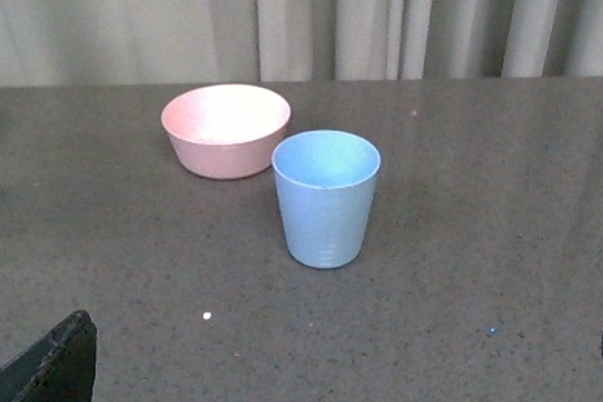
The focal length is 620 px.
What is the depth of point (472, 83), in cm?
72.8
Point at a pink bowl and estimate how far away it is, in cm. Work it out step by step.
Location: (225, 130)
Edge pixels: (167, 131), (284, 131)
Apparent span = 284 − 167 = 117 px
Actual span ≈ 11.2 cm
Depth = focal length × actual span / apparent span = 620 × 11.2 / 117 = 59.4 cm
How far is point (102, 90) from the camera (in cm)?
71.7
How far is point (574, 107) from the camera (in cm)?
67.5
